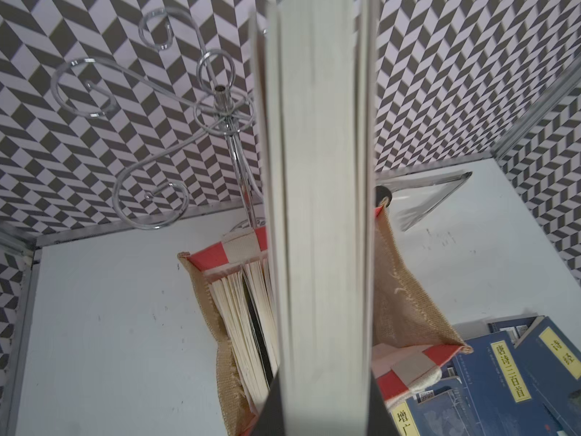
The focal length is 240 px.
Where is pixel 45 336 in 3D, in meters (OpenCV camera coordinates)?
(-0.442, 0.202, 0.456)

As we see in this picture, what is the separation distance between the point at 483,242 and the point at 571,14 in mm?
432

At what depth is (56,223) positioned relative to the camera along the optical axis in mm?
536

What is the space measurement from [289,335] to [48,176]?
58.0cm

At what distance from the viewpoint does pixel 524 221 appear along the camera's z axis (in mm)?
619

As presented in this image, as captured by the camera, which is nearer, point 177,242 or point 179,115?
point 179,115

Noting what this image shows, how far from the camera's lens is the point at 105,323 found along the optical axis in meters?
0.470

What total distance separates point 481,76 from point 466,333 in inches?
19.30

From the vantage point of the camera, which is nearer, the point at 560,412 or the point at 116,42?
the point at 116,42

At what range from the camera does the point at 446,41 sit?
412mm

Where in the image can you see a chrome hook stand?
(226,109)

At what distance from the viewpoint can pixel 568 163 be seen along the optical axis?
22.21 inches

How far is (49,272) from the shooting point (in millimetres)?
514

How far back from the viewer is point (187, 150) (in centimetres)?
47.1

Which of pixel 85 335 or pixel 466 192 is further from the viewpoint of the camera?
pixel 466 192

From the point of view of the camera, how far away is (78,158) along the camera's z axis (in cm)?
43.7

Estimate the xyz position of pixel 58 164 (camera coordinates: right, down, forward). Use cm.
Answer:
(-39.2, -8.4, 43.6)

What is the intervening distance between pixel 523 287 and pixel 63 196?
98.5cm
